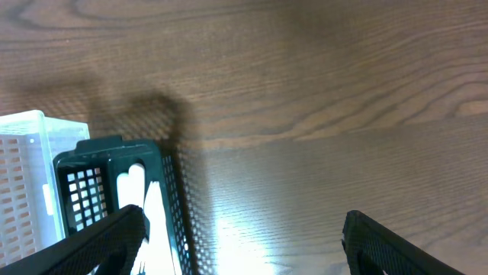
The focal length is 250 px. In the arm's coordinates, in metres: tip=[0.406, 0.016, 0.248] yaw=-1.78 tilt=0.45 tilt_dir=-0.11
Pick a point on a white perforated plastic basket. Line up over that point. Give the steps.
White perforated plastic basket: pixel (34, 199)
Going straight down, the gripper lands at: (251, 164)
Error right in the image ≈ -0.323 m
Error up in the image ≈ -0.055 m
Image right, in the arm's axes = (cos(yaw), sin(yaw)) = (cos(-1.78), sin(-1.78)) = (-0.208, -0.978)
Image up, in the arm's axes = (-sin(yaw), cos(yaw)) = (0.978, -0.208)
Move = error right * image right + error up * image up = -0.323 * (-0.208, -0.978) + (-0.055) * (0.978, -0.208) = (0.013, 0.327) m
Target = tip + move = (0.406, 0.016) + (0.013, 0.327) = (0.419, 0.343) m
Length of the move = sqrt(0.013^2 + 0.327^2) = 0.327 m
Already lined up (within 0.02 m)? 0.327 >= 0.02, so no
